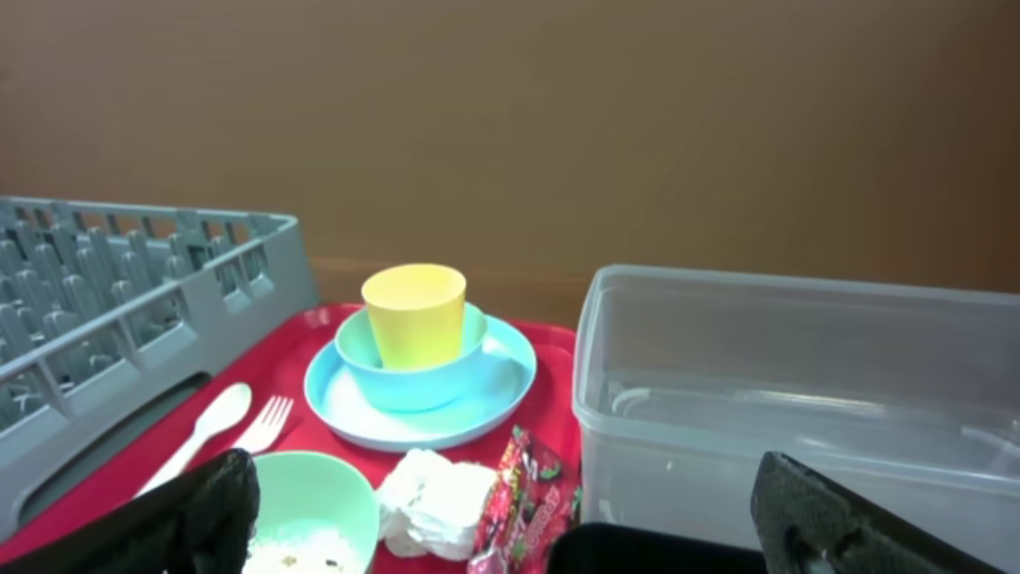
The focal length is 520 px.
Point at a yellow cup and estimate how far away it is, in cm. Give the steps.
Position in the image: (416, 311)
Endpoints: (368, 316), (464, 316)
Apparent size = 464 - 368 = 96 px
Real size ≈ 6.8 cm
Depth = focal length × real size / apparent size = 520 × 6.8 / 96 = 36.8 cm
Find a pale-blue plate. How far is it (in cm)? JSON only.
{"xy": [496, 405], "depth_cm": 39.1}
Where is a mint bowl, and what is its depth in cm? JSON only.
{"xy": [400, 383], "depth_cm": 36.6}
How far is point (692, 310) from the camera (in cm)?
38.1
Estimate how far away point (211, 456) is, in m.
0.355
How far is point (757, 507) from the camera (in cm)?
9.4
